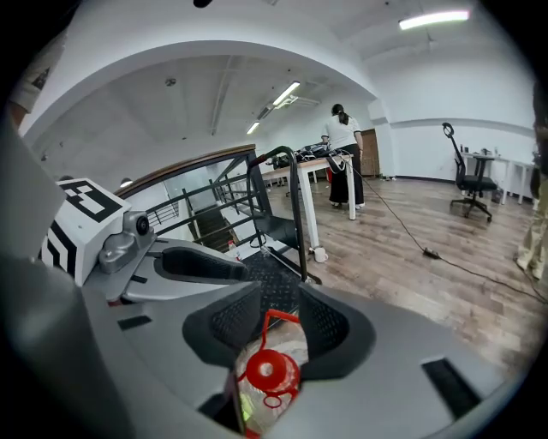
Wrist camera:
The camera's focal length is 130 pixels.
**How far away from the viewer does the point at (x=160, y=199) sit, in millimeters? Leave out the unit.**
5463

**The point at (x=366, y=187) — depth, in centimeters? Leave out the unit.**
257.5

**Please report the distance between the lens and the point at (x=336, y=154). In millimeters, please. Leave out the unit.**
1019

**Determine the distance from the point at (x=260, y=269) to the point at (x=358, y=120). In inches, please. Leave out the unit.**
180.3

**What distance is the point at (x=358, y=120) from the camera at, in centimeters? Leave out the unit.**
282.3

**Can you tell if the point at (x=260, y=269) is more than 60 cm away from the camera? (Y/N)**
Y

